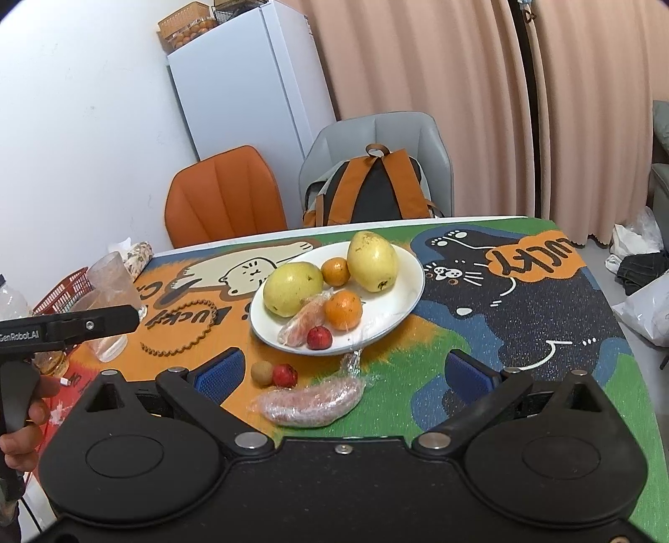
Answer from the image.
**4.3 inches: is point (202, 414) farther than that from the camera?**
no

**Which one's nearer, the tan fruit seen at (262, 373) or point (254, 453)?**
point (254, 453)

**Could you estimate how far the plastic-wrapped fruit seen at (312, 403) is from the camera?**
around 9.8 inches

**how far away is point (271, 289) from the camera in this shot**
around 14.0 inches

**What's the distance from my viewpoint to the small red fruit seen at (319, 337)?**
around 12.3 inches

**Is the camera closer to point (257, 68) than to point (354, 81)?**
yes

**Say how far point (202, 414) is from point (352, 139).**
around 37.5 inches

